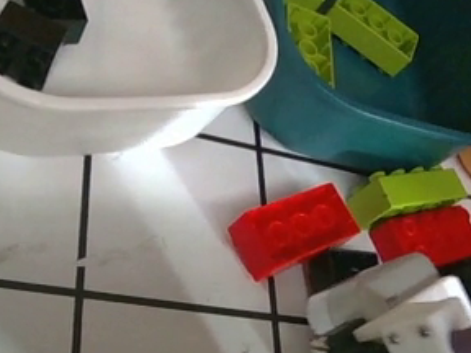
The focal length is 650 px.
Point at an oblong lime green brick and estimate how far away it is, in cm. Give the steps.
Pixel: (362, 23)
Opposite edges: (335, 3), (411, 60)
Size in pixels = √((411 - 335)² + (60 - 3)²) = 95 px
True size ≈ 6.4 cm
Distance = focal length × true size / size in pixels = 650 × 6.4 / 95 = 43.8 cm
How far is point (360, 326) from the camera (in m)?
0.18
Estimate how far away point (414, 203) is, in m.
0.36
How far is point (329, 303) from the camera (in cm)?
18.4
